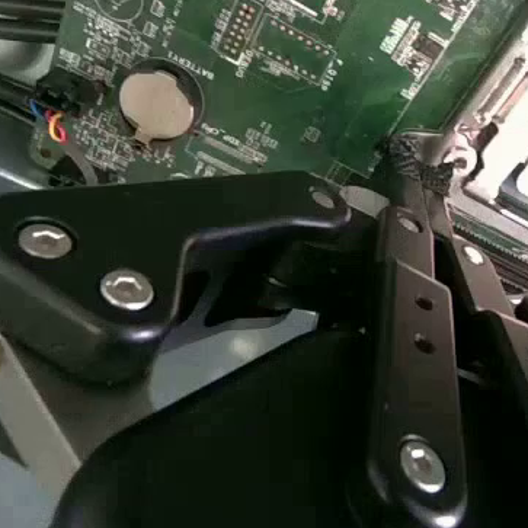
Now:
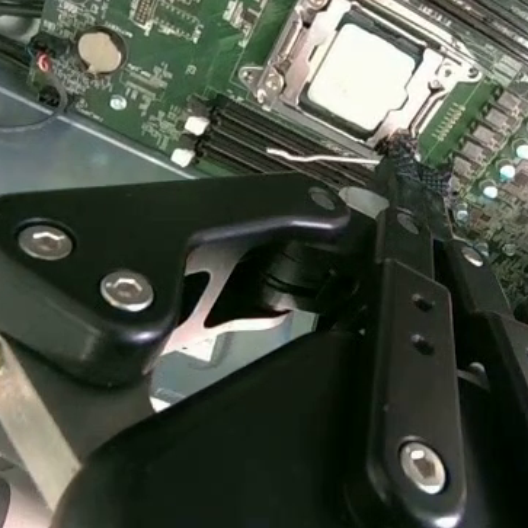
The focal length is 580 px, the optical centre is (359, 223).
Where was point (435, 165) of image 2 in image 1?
hidden
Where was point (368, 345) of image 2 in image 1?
on the gripper
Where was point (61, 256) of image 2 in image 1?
on the gripper
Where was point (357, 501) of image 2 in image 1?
on the gripper
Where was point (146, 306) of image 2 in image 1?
on the gripper
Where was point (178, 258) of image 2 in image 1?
on the gripper
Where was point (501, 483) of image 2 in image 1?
on the gripper
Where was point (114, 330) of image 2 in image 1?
on the gripper
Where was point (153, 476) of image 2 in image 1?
on the gripper
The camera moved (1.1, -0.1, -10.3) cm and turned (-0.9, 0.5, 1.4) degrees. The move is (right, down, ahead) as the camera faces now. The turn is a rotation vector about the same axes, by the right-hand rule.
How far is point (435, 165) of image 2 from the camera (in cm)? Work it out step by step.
Same point in image 1: hidden, so can't triangulate
Estimated depth ≈ 30.9 cm
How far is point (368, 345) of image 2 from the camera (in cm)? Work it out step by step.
Same point in image 1: it moves with the camera, so can't triangulate
Estimated depth ≈ 8.3 cm
